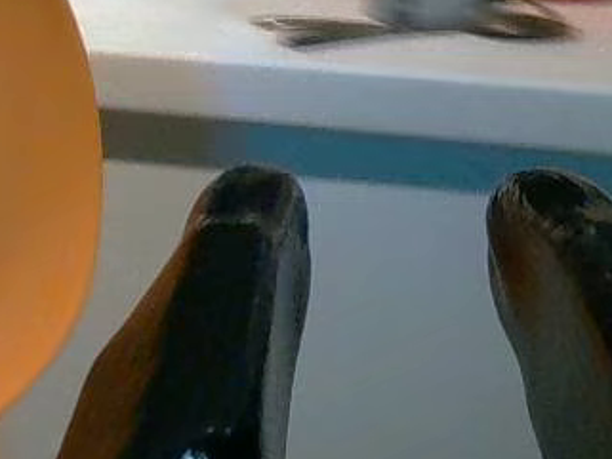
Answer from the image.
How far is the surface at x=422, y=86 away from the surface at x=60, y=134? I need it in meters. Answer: 0.169 m
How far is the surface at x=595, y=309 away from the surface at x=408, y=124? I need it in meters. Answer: 0.317 m
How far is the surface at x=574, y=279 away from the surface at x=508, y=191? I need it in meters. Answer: 0.025 m
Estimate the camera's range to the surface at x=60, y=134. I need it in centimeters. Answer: 34.1 cm
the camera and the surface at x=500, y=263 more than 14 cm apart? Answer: No
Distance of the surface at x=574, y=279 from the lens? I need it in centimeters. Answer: 7.3 cm
